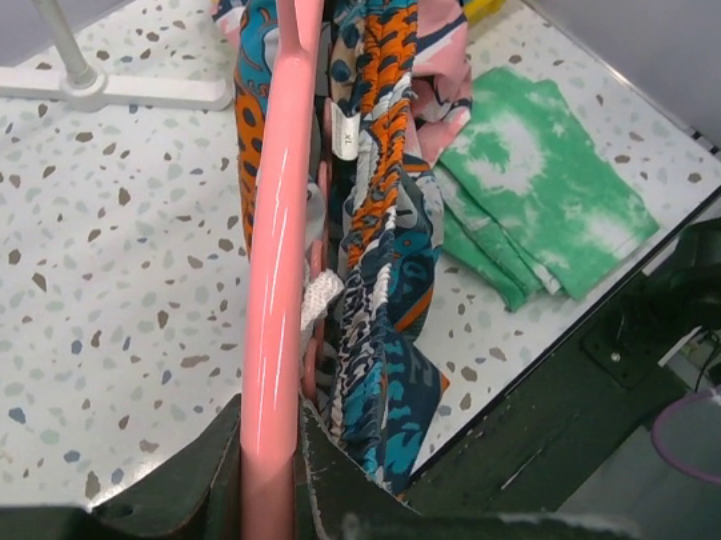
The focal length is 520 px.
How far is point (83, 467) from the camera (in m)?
0.516
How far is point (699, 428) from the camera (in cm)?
54.3
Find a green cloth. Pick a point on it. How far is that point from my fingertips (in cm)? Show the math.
Where the fingertips would meet: pixel (274, 404), depth ≈ 14.8 cm
Green cloth: pixel (541, 215), depth ≈ 58.8 cm
Forward = object depth − fingertip depth = 58.8 − 14.8 = 44.0 cm
Right of the fingertips ≈ 28.0 cm
Down from the fingertips ≈ -14.2 cm
Total distance = √(forward² + right² + down²) = √(44.0² + 28.0² + (-14.2)²) = 54.1 cm
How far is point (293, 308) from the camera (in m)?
0.109
